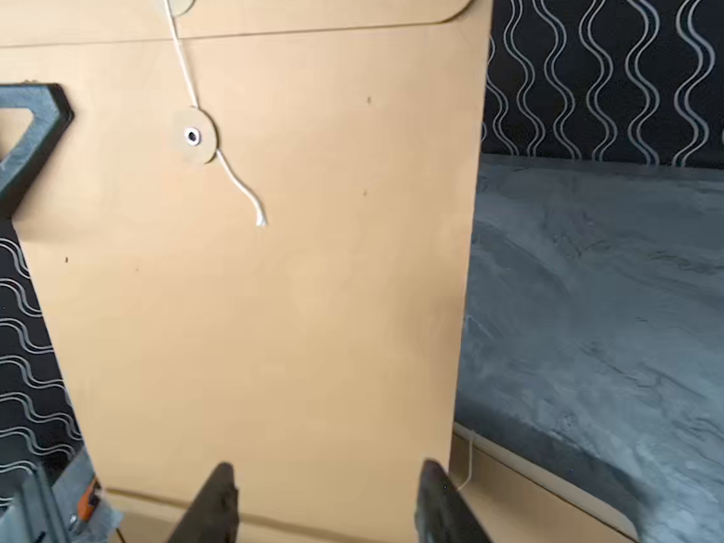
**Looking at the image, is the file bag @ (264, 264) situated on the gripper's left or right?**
left

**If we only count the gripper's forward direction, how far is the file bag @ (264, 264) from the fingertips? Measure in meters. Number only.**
0.116

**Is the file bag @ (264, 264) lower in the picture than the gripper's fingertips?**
no

